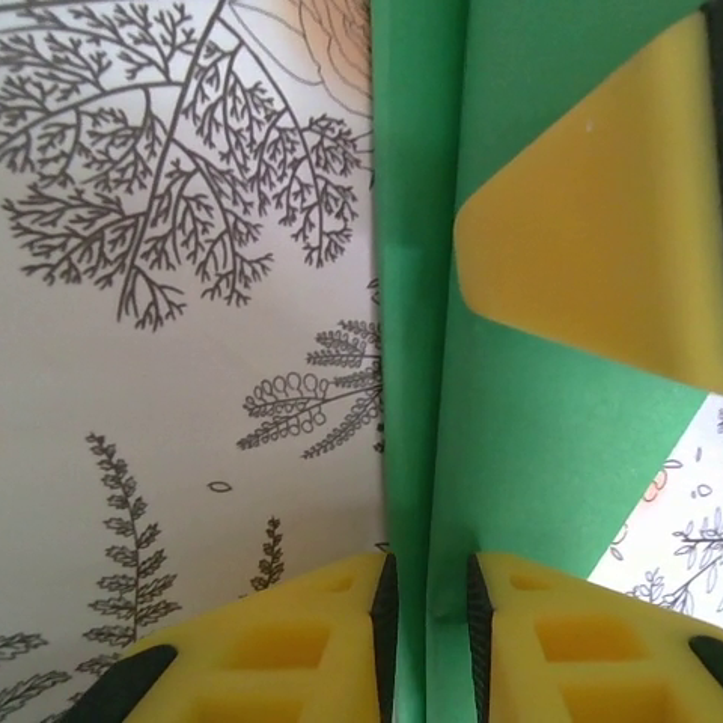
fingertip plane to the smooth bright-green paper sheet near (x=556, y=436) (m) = 0.009
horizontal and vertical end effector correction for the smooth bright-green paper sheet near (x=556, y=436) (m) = right by 0.019, up by 0.021
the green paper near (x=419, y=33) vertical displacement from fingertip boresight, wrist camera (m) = up by 0.078
